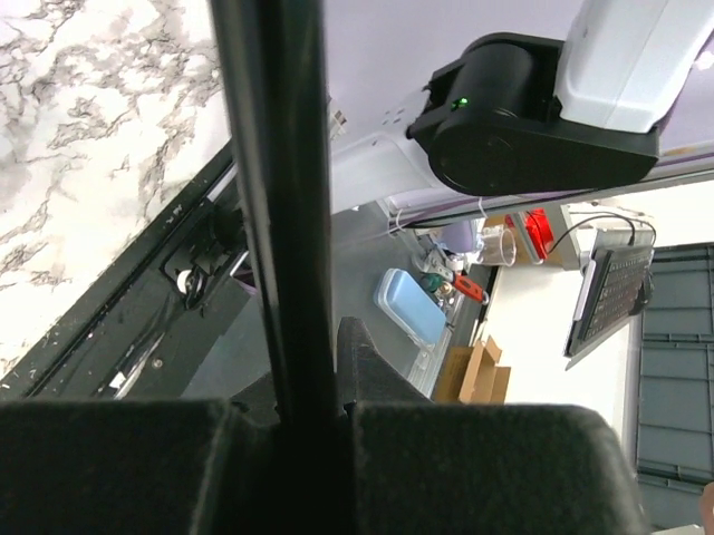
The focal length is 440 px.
Which is the more distant of the spot at pixel column 455, row 173 and the spot at pixel column 116, row 280?
(1) the spot at pixel column 116, row 280
(2) the spot at pixel column 455, row 173
=> (1)
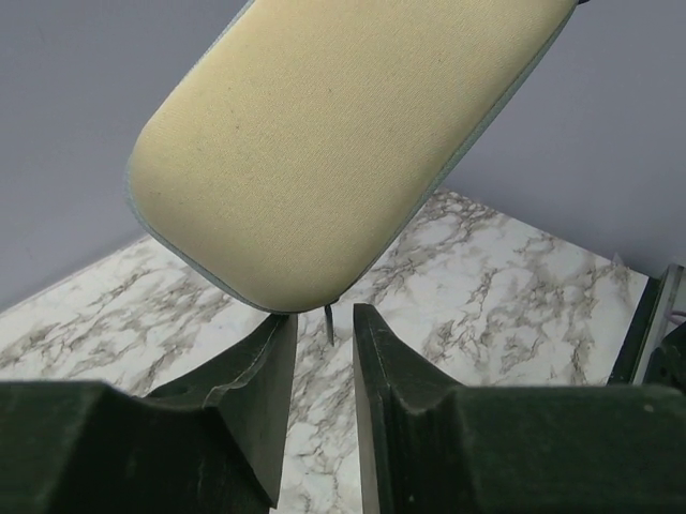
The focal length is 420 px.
Which is the more distant of the spot at pixel column 143, row 208 and the spot at pixel column 223, row 482?
(1) the spot at pixel column 143, row 208
(2) the spot at pixel column 223, row 482
=> (1)
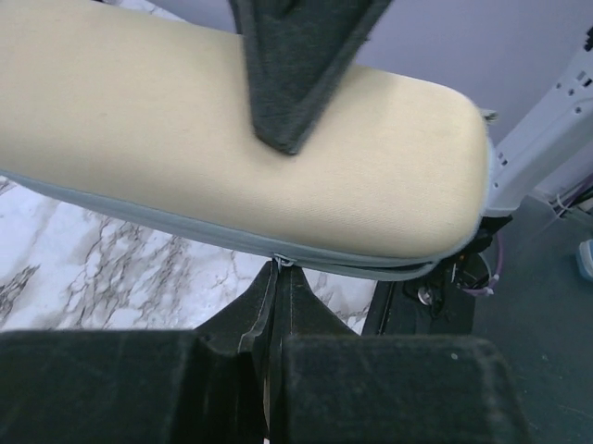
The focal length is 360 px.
Which is the more distant of the spot at pixel column 496, row 141 and the spot at pixel column 94, row 68?
(1) the spot at pixel column 496, row 141
(2) the spot at pixel column 94, row 68
=> (1)
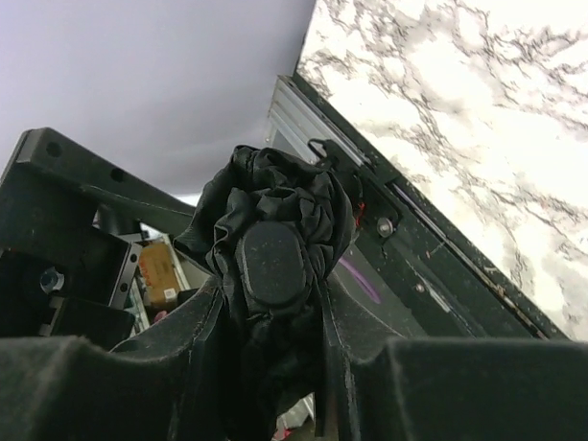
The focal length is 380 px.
Which is the more distant of the spot at pixel column 233, row 392 and the spot at pixel column 164, row 132?
(1) the spot at pixel column 233, row 392
(2) the spot at pixel column 164, row 132
=> (2)
